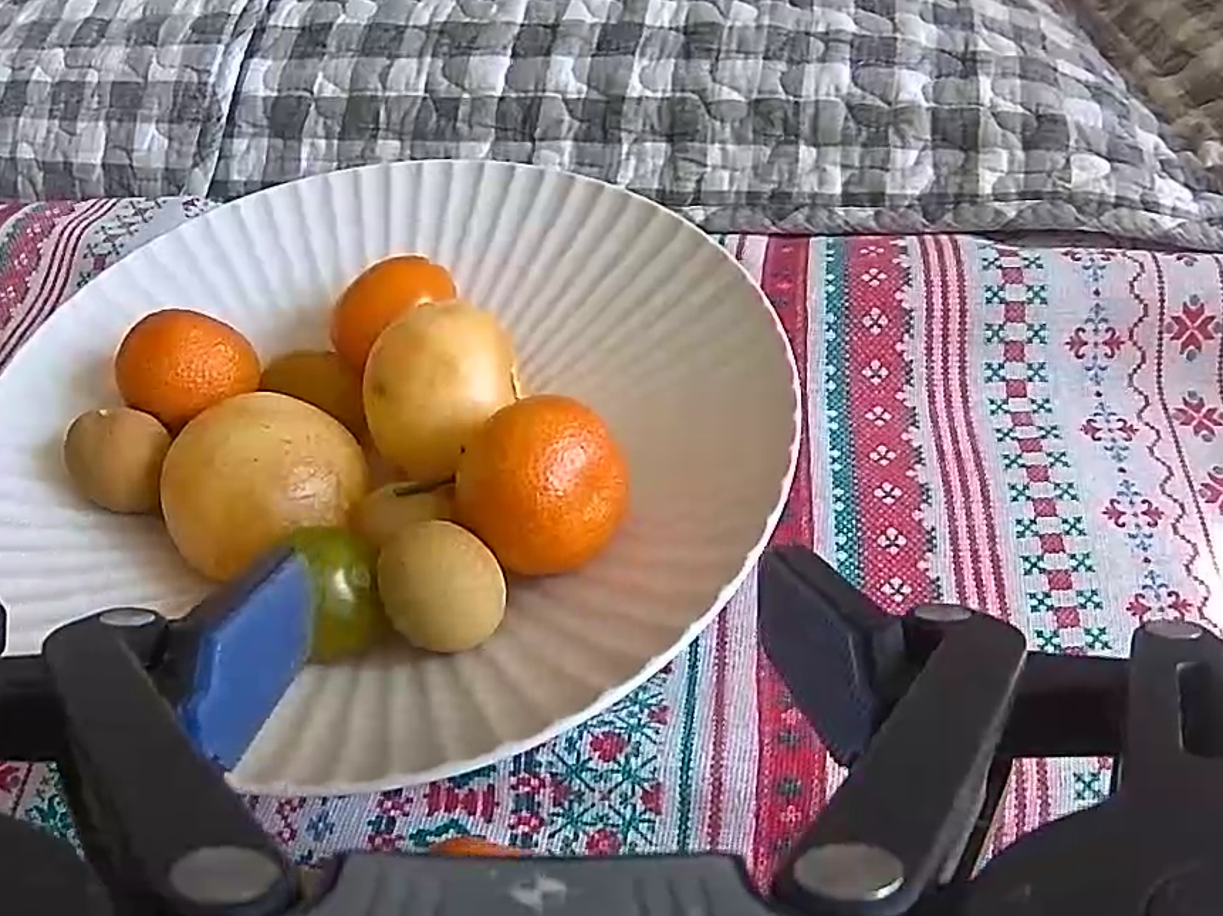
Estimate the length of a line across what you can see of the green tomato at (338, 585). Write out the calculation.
True size ≈ 2.7 cm
Edge pixels: (328, 528), (352, 657)
Size in the image = √((352 − 328)² + (657 − 528)²) = 131 px
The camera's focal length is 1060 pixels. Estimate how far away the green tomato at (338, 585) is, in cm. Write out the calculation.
Depth = focal length × true size ÷ size in the image = 1060 × 2.7 ÷ 131 = 21.8 cm
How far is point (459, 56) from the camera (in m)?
0.38
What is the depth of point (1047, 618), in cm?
21.9
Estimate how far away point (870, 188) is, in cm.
32.3
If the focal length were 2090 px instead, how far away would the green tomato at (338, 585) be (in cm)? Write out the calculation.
Depth = focal length × true size ÷ size in the image = 2090 × 2.7 ÷ 131 = 43.1 cm
